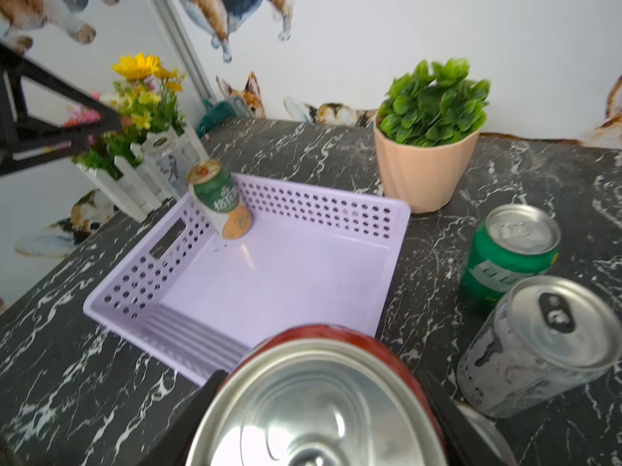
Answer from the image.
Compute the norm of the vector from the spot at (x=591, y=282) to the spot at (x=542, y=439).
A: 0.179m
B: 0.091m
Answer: A
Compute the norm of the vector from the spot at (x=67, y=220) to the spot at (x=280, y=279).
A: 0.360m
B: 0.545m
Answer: B
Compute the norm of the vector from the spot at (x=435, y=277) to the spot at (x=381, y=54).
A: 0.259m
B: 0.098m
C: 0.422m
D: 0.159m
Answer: C
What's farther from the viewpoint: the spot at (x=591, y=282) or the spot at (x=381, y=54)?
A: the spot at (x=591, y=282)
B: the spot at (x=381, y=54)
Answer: B
